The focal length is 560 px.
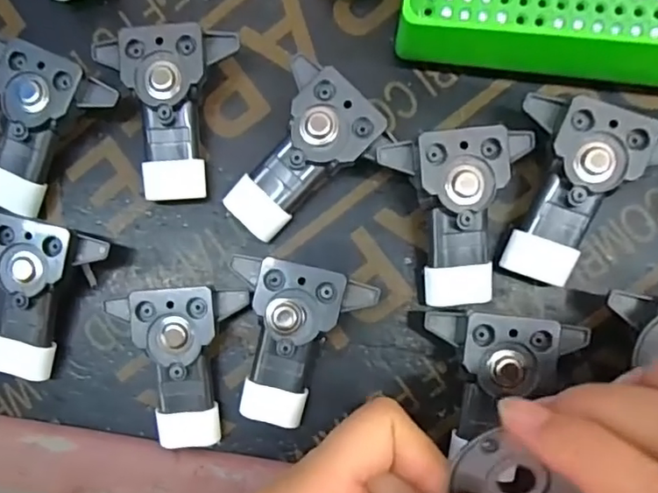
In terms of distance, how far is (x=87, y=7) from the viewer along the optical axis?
244mm

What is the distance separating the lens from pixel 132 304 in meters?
0.205

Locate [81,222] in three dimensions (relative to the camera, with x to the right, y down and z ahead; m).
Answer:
(-0.108, -0.010, 0.231)

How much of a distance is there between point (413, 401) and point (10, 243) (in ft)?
0.576

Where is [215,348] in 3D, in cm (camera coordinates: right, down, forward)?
(-4.9, 4.4, 23.1)

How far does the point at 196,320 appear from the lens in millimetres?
207

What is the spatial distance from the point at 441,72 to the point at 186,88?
105 mm

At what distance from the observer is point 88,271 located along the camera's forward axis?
0.230m

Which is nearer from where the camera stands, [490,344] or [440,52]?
[490,344]

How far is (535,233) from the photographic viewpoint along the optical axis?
0.230m

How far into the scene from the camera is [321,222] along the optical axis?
0.784 feet

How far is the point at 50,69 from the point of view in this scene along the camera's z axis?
0.215 metres

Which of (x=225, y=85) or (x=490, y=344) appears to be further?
(x=225, y=85)

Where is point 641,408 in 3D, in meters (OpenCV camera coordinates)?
(0.079, 0.042, 0.152)

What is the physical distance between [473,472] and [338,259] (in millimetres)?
99

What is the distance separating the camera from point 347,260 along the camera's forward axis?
0.238m

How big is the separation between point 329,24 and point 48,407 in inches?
8.05

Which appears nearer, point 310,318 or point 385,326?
point 310,318

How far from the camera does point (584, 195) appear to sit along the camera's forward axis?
8.72 inches

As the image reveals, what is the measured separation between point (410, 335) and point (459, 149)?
0.076 metres

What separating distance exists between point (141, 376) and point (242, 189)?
9.0cm
